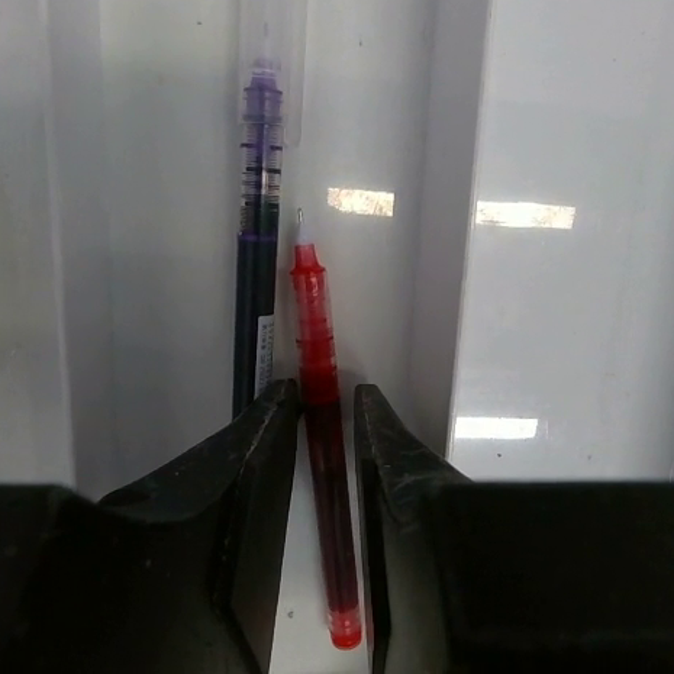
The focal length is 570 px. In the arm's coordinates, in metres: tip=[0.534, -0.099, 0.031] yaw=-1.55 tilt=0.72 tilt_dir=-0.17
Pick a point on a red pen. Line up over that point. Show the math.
Red pen: pixel (315, 337)
Where the gripper would land: (323, 395)
Gap right in the image ≈ -0.003 m
Gap up in the image ≈ 0.017 m
Image right, in the arm's axes = (cos(yaw), sin(yaw)) = (cos(-1.55), sin(-1.55)) = (0.021, -1.000)
Image up, in the arm's axes = (-sin(yaw), cos(yaw)) = (1.000, 0.021)
Move = gap right × image right + gap up × image up = -0.003 × (0.021, -1.000) + 0.017 × (1.000, 0.021) = (0.017, 0.003) m
New position = tip + move = (0.534, -0.099) + (0.017, 0.003) = (0.551, -0.096) m
Length of the move = √(0.017² + 0.003²) = 0.017 m
Lined up before moving (within 0.02 m)? 0.017 < 0.02, so yes
